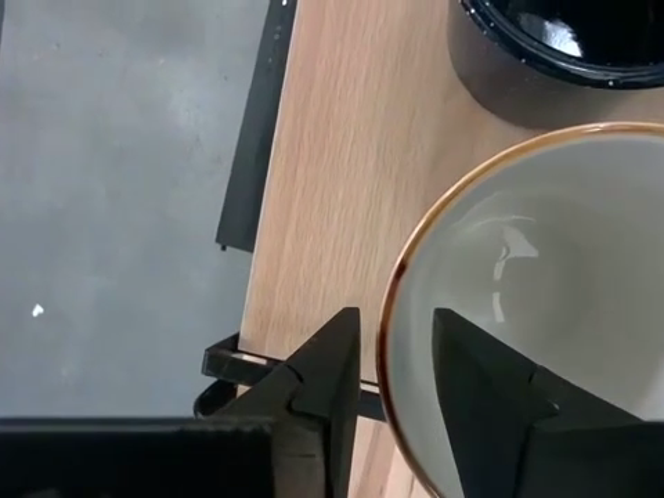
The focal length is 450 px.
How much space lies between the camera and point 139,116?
1135mm

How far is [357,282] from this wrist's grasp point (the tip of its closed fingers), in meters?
0.096

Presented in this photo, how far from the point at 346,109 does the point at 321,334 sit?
0.456 feet

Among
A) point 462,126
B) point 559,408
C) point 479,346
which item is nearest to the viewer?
point 559,408

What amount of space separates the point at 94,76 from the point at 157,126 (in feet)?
0.703

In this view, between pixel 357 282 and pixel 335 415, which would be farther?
pixel 357 282

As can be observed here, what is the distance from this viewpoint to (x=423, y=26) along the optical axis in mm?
192

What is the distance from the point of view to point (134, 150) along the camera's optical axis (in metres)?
1.140

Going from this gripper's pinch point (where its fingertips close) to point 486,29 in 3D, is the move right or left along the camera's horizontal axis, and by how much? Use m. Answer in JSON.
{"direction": "right", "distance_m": 0.023}

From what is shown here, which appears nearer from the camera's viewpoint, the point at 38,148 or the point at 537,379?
the point at 537,379

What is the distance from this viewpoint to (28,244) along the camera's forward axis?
4.009ft

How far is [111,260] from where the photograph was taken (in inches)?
45.94

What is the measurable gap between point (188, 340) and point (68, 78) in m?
0.731

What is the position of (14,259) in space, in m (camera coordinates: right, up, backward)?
(-0.836, -0.028, -1.234)

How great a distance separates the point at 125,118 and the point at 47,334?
60.1cm

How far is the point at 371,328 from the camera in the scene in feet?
0.672

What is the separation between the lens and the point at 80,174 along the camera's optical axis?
1.177 meters

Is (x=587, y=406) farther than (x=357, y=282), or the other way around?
(x=357, y=282)

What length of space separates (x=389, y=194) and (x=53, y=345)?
4.259 feet

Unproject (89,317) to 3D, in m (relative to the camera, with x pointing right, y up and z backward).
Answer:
(-0.621, -0.177, -1.189)

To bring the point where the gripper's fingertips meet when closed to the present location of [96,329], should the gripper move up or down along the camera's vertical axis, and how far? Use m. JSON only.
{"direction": "down", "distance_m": 0.188}

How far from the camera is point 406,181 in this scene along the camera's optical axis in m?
0.197

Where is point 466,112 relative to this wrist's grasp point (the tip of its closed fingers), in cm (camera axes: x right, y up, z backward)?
(4.0, 7.9, -8.1)

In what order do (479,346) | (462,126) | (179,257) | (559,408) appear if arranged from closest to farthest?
1. (559,408)
2. (479,346)
3. (462,126)
4. (179,257)

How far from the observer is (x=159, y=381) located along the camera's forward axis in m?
1.152

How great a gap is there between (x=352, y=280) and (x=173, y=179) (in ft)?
3.318

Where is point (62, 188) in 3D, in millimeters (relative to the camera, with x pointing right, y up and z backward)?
(-686, 154, -1190)
